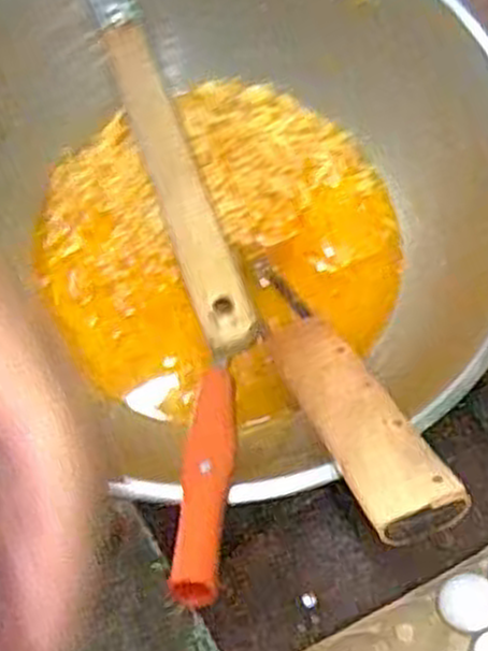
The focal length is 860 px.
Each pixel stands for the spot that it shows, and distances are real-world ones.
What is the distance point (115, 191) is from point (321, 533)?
34.2cm

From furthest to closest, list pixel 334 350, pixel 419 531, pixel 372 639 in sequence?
pixel 372 639 > pixel 334 350 > pixel 419 531

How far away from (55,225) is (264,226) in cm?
18.0

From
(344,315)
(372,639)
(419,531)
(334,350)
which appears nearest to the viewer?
(419,531)

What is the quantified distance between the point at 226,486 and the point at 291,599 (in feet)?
0.74

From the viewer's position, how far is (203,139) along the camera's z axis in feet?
2.52

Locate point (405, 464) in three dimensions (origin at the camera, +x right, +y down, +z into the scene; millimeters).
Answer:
(92, 79, 483)

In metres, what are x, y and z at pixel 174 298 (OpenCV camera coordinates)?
(-0.057, -0.022, 0.707)

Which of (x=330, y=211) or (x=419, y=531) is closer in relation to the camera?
(x=419, y=531)

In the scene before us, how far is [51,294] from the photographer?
2.422 ft

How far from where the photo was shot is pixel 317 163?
75.0 cm

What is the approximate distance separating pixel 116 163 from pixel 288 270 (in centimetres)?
17.9

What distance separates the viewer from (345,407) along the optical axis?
534 mm

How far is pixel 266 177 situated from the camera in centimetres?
75.4

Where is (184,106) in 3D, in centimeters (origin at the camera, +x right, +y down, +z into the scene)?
(-5.3, -19.3, 77.0)

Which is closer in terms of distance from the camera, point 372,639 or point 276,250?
point 372,639

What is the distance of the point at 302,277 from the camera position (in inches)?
28.30

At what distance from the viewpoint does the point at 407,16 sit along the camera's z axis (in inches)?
27.81

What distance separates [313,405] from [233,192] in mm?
265

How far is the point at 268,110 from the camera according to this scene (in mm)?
767

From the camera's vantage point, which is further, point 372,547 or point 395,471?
point 372,547

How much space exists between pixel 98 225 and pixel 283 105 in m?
0.19

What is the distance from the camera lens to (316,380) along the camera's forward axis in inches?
22.33
